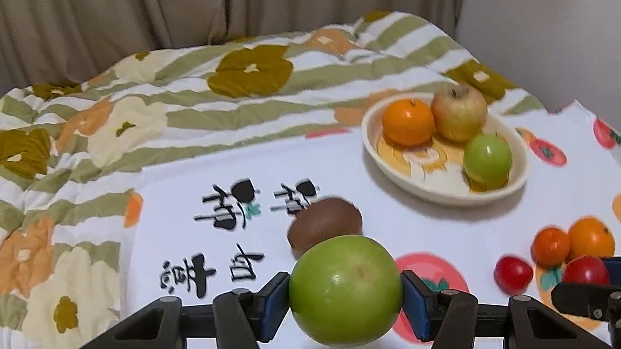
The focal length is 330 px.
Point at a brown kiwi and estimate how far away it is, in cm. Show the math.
Pixel: (332, 217)
Edges: (287, 236), (357, 209)
Span in pixels = sqrt((357 - 287)^2 + (236 - 209)^2) = 75 px
Actual span: about 6.4 cm
Depth = focal length * actual span / span in pixels = 330 * 6.4 / 75 = 28.2 cm
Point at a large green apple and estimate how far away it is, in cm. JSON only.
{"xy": [344, 284], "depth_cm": 12.1}
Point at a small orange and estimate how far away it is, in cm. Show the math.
Pixel: (408, 120)
Edges: (408, 98), (408, 146)
Span in pixels = 146 - 98 = 48 px
Actual span: about 5.5 cm
Depth = focal length * actual span / span in pixels = 330 * 5.5 / 48 = 37.8 cm
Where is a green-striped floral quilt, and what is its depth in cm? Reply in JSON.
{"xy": [75, 150], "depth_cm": 66.2}
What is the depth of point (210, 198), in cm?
32.5
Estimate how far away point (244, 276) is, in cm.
26.5
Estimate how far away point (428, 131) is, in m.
0.362
